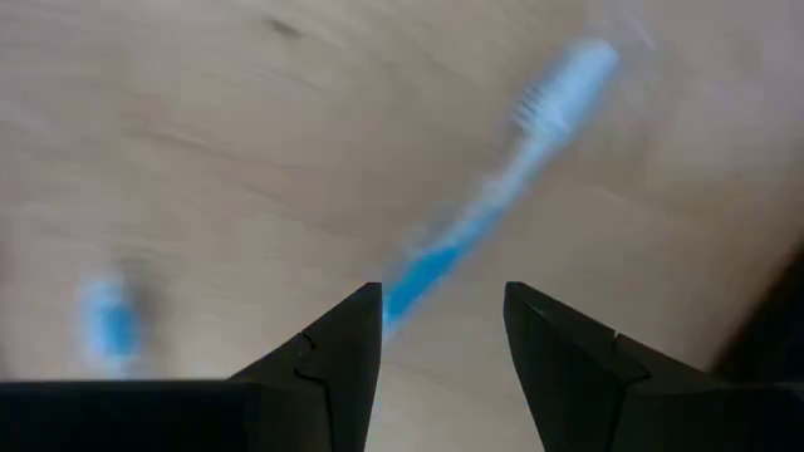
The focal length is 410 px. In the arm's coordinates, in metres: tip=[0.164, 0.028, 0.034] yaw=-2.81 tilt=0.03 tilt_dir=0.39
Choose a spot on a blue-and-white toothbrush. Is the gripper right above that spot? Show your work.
Blue-and-white toothbrush: pixel (484, 214)
Spot straight below the gripper: (436, 238)
Error right in the picture ≈ 0.017 m
Error up in the picture ≈ 0.009 m
Picture right, in the arm's axes = (cos(yaw), sin(yaw)) = (cos(-2.81), sin(-2.81)) = (-0.946, -0.326)
Picture up, in the arm's axes = (-sin(yaw), cos(yaw)) = (0.326, -0.946)
Move = error right * picture right + error up * picture up = 0.017 * (-0.946, -0.326) + 0.009 * (0.326, -0.946) = (-0.013, -0.014) m
Target = tip + move = (0.164, 0.028) + (-0.013, -0.014) = (0.151, 0.014) m
Distance to move = sqrt((-0.013)^2 + (-0.014)^2) = 0.019 m
Lined up (within 0.02 m)? 0.019 < 0.02, so yes
